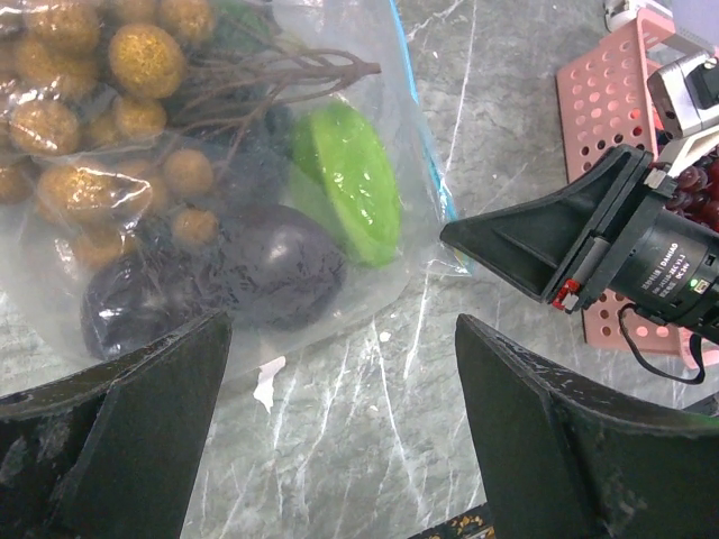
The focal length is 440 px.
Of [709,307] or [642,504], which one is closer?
[642,504]

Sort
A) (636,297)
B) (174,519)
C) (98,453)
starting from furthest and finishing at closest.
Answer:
1. (636,297)
2. (174,519)
3. (98,453)

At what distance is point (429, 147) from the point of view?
0.332m

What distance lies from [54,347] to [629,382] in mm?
479

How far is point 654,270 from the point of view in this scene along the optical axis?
0.241 meters

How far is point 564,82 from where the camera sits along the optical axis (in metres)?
0.412

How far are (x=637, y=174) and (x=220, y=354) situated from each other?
22.7 centimetres

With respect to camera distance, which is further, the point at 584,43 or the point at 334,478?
the point at 584,43

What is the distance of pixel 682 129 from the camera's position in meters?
0.238

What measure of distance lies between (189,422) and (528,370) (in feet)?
0.295

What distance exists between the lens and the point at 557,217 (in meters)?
0.264

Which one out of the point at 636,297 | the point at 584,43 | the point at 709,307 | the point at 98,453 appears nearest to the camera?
the point at 98,453

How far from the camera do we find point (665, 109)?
24.6 cm

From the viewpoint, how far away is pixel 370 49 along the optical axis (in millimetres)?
312

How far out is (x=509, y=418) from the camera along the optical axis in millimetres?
102

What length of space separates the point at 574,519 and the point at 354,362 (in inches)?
8.36

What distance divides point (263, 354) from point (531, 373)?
0.175m

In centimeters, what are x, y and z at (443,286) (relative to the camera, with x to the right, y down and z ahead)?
(6.3, 1.1, 32.4)

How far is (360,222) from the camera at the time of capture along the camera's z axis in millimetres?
237

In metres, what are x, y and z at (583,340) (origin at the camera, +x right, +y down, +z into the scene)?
(0.208, 0.063, 0.404)

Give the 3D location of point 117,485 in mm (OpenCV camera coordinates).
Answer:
(-47, 42, 85)

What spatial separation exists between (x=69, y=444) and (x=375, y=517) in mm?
248

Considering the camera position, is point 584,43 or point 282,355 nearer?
point 282,355
